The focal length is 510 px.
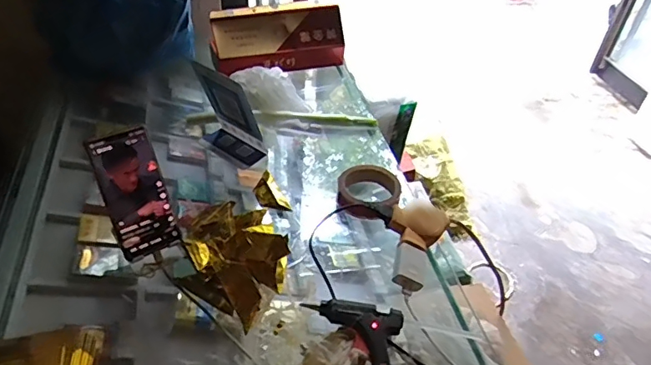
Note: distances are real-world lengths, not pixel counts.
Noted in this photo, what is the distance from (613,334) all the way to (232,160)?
4.503 ft

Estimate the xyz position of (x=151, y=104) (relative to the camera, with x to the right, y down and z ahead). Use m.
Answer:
(-0.362, -0.162, 1.054)

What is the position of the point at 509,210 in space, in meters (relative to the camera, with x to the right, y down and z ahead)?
(0.677, 0.103, 1.867)

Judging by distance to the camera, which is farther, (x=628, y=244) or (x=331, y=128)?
(x=628, y=244)

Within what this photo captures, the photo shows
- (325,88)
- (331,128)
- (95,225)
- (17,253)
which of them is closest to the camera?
(17,253)

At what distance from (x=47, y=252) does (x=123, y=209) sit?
0.600ft

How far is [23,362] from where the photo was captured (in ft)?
1.76

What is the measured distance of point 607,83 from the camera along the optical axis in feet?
8.25

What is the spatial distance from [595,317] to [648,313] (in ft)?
0.62

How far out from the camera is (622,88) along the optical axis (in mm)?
2391

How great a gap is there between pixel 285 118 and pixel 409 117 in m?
0.28

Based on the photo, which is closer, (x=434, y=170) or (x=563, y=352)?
(x=563, y=352)

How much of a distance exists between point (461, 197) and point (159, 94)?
1110 millimetres

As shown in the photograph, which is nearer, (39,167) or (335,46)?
(39,167)

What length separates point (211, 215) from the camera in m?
0.73

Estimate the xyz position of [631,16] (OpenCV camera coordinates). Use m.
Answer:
(1.450, -0.789, 2.405)

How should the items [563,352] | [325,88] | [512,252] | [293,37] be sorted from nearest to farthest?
1. [293,37]
2. [325,88]
3. [563,352]
4. [512,252]

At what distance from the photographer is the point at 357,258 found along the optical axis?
37.06 inches

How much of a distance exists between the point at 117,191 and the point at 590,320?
1.53 meters

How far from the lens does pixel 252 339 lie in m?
0.60

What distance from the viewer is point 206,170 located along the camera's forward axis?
95.3cm

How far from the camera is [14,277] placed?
0.67 m

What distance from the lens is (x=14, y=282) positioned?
0.67m
